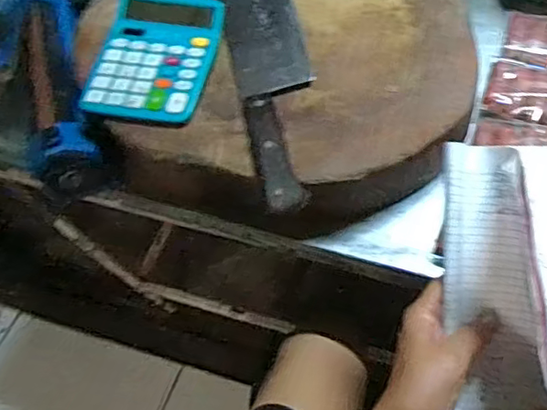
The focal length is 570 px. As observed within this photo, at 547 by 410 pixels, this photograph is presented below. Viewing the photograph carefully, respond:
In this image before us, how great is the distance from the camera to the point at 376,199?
608mm

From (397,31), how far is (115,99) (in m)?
0.308

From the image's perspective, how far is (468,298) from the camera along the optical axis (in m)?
0.432

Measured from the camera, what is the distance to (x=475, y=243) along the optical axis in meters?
0.432

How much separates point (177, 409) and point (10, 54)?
0.784m

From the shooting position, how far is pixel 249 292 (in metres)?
1.271

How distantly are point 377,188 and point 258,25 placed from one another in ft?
0.763

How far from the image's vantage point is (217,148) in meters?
0.589

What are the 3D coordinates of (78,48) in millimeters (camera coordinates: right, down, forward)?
(-208, -180, 677)

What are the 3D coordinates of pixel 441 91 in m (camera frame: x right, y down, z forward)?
(0.180, -0.121, 0.579)

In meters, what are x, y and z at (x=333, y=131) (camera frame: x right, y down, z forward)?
(0.064, -0.077, 0.581)

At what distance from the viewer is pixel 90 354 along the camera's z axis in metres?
1.321

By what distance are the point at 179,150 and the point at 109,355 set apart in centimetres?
82.1

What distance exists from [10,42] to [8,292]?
2.481 ft

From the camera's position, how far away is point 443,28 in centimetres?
61.1

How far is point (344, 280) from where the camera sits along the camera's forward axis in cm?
129.3

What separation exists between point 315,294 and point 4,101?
2.437 ft

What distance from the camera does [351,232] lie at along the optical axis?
62.8 cm
